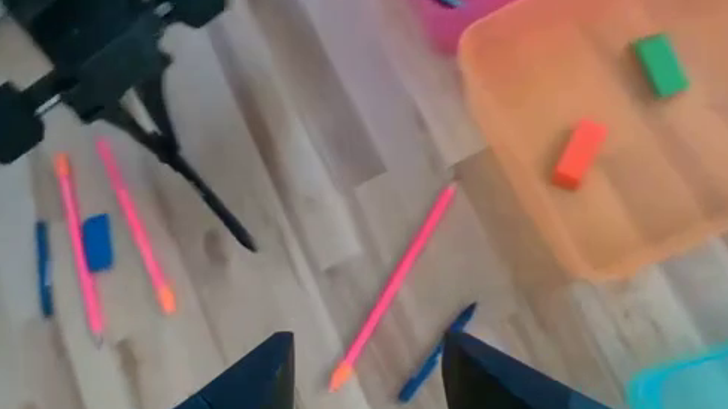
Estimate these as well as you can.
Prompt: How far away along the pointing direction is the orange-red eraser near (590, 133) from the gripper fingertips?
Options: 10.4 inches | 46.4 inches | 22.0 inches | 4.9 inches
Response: 10.4 inches

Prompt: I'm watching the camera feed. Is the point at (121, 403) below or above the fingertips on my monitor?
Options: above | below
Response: below

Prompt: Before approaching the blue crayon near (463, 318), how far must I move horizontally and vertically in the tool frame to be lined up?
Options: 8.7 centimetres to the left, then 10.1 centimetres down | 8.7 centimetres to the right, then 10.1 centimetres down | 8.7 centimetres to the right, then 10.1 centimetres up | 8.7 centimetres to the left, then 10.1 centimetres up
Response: 8.7 centimetres to the right, then 10.1 centimetres down

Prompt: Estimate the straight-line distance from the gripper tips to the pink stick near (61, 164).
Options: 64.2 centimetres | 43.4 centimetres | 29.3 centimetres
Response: 43.4 centimetres

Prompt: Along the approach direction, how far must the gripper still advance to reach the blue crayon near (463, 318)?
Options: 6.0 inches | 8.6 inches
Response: 8.6 inches

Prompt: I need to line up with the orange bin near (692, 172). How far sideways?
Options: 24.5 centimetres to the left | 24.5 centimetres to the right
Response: 24.5 centimetres to the right

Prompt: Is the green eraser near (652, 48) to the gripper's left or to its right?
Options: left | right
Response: right

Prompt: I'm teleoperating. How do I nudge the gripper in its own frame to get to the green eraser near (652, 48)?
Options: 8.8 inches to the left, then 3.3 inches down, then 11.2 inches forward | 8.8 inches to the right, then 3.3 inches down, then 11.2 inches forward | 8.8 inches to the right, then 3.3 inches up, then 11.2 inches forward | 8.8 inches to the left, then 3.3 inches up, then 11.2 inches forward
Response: 8.8 inches to the right, then 3.3 inches up, then 11.2 inches forward

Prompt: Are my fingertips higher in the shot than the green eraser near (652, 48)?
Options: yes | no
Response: no

